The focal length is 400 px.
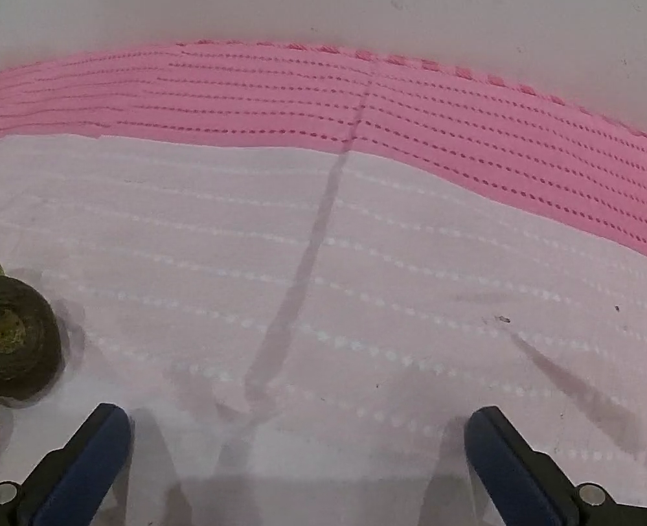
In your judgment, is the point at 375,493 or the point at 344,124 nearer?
the point at 375,493

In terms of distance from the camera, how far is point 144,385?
11.4 cm

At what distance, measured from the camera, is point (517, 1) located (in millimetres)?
227

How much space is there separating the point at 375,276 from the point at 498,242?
0.202ft

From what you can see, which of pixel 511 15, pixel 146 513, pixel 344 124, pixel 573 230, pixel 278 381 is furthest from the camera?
pixel 511 15

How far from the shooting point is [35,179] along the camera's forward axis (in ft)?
0.592

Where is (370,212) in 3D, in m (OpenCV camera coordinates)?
(0.020, -0.021, 0.166)

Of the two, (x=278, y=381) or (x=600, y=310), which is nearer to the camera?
(x=278, y=381)

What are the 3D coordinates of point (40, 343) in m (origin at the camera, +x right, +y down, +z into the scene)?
(-0.091, 0.024, 0.104)

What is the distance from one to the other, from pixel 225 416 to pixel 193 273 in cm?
5.7

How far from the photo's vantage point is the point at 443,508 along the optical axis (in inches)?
3.75

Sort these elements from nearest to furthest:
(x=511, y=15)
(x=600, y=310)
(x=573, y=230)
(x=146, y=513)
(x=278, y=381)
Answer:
(x=146, y=513) → (x=278, y=381) → (x=600, y=310) → (x=573, y=230) → (x=511, y=15)

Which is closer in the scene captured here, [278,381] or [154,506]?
[154,506]

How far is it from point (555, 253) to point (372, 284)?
9.3cm

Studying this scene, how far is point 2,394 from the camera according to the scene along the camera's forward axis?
0.096 metres

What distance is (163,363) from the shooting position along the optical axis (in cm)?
11.9

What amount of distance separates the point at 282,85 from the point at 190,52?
10.1 cm

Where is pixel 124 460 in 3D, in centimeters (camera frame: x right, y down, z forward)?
(-5.7, 5.6, 9.4)

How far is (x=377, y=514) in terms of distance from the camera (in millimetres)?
94

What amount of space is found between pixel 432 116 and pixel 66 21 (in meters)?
0.355

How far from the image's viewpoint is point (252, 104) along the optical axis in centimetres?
22.5

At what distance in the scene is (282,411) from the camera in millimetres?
112
